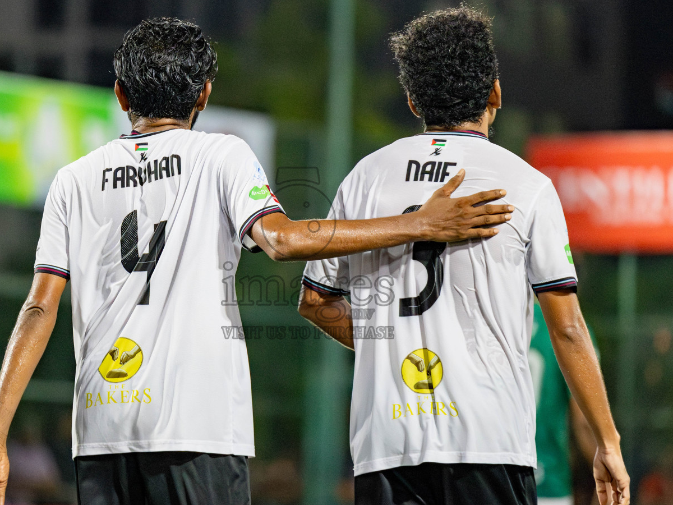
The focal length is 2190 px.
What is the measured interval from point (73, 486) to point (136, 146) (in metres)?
19.2

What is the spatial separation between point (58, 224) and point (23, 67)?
2387 centimetres

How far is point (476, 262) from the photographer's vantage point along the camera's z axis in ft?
20.7

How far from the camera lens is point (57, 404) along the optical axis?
27.8 meters

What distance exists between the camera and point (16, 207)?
26.9m

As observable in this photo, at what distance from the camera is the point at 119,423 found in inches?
247

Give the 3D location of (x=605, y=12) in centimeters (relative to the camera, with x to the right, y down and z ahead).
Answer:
(507, -452, 4123)

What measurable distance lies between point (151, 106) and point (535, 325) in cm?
448

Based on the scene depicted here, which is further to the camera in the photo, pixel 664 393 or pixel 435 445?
pixel 664 393

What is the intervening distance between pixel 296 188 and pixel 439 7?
20.9 ft

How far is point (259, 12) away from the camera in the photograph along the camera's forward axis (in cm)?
3543

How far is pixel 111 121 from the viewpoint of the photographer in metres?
26.3

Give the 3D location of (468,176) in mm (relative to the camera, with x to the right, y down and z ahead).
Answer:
(392, -225, 6494)

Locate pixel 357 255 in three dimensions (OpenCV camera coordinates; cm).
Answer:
(6, 1, 666)

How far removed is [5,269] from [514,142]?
1270cm

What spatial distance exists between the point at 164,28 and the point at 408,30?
760 mm

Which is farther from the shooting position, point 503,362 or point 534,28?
point 534,28

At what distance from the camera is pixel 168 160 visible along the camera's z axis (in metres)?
6.56

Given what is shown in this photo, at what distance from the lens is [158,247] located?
6420 mm

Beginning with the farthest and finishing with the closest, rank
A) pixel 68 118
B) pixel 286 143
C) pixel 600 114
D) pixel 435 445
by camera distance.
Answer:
pixel 600 114 > pixel 286 143 > pixel 68 118 > pixel 435 445

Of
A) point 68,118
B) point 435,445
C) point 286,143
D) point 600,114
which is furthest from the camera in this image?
point 600,114

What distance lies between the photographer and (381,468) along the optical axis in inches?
247

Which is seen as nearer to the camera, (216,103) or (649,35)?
(216,103)
